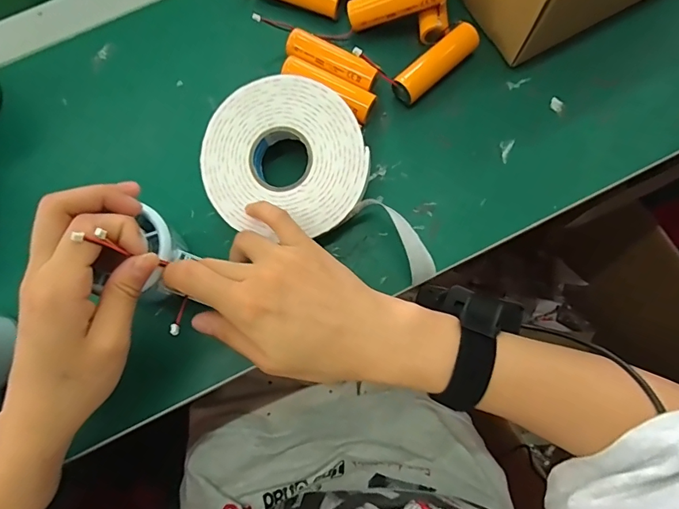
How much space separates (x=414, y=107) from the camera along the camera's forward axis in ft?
1.106

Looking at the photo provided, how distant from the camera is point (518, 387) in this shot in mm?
285

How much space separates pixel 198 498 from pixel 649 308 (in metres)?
0.760

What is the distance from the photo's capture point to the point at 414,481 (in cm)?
39.5

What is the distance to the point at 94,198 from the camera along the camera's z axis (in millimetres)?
234

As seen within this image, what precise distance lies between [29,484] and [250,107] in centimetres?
25.1

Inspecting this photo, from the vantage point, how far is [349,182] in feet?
0.952

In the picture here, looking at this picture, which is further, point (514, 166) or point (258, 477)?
point (258, 477)

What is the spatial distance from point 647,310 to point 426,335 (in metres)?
0.708

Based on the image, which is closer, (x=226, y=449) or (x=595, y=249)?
(x=226, y=449)

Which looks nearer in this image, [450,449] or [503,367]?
[503,367]

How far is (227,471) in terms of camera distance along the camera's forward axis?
1.326 ft

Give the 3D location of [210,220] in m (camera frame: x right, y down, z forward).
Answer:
(-0.093, -0.024, 0.320)

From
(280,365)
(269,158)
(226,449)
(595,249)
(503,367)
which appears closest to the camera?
(280,365)

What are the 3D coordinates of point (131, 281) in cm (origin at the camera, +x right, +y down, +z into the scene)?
(-11.2, 1.4, 23.7)

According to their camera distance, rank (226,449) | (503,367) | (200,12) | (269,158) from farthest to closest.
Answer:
(226,449) → (200,12) → (269,158) → (503,367)

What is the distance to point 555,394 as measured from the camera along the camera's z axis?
0.275 meters

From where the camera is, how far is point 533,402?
0.915ft

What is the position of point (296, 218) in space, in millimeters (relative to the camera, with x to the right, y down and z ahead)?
(-28, -24, 294)

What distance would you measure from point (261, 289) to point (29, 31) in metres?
0.311

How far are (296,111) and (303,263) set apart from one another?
111mm

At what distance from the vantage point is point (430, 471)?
0.410 meters
